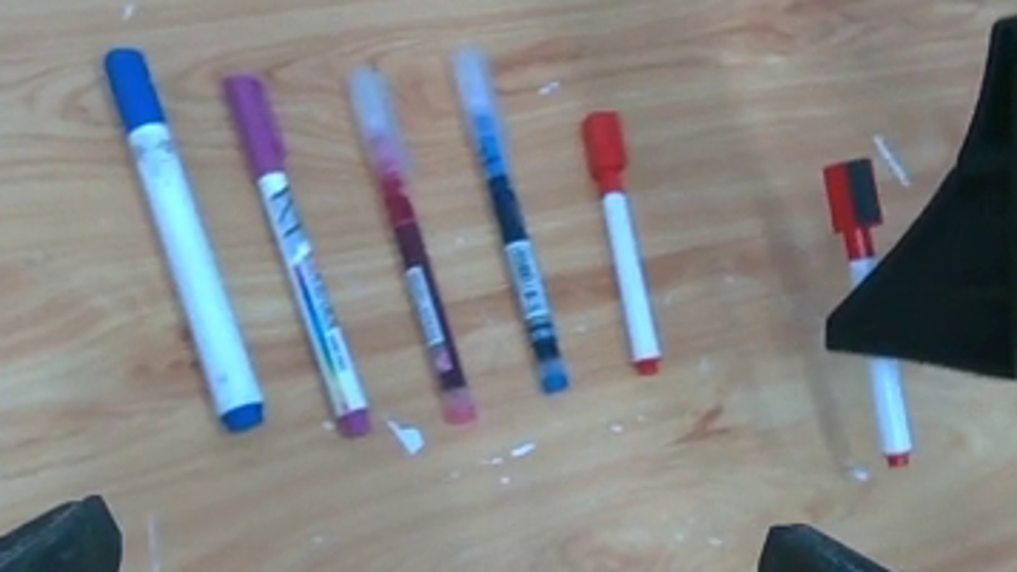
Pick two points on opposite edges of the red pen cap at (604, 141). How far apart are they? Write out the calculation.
Actual size ≈ 3.3 cm
Opposite edges: (599, 111), (613, 193)
Size in the image = √((613 − 599)² + (193 − 111)²) = 83 px
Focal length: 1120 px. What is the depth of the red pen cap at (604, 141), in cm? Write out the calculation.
Depth = focal length × actual size ÷ size in the image = 1120 × 3.3 ÷ 83 = 44.5 cm
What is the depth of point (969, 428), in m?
0.45
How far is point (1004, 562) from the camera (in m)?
0.44
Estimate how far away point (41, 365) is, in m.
0.37
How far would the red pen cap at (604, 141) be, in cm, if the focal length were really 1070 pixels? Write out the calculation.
Depth = focal length × actual size ÷ size in the image = 1070 × 3.3 ÷ 83 = 42.5 cm
